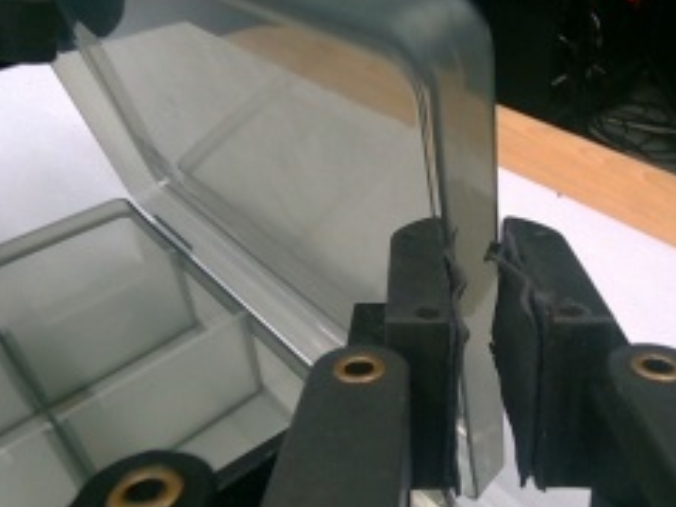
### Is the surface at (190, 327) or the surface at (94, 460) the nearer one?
The surface at (94, 460)

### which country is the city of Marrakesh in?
Marrakesh is in Morocco.

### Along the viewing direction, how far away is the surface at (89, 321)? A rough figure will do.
About 24 cm

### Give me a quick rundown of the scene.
A black two-fingered gripper has its jaws on either side of the edge of a clear plastic lid. The lid belongs to a divided box that stands open on a white surface. There's a wood-coloured strip behind it, with a dark area and some cables in the background.

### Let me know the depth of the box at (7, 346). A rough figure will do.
About 22 cm

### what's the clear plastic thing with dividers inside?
It's a transparent compartment box with a hinged lid.

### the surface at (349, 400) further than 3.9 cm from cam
Yes

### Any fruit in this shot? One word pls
No

